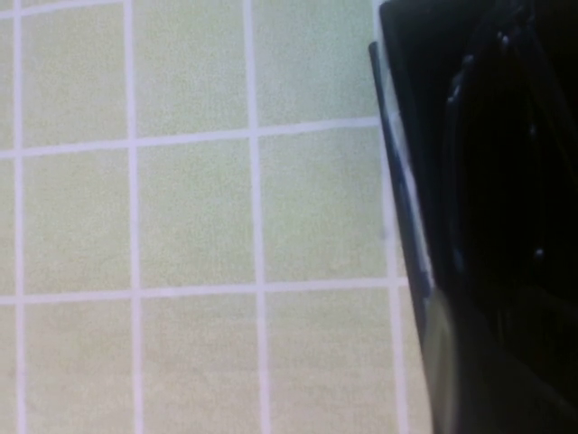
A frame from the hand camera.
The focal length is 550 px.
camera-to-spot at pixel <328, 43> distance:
7 inches
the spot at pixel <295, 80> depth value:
7 inches
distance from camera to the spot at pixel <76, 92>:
7 inches
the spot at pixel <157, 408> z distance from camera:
7 inches
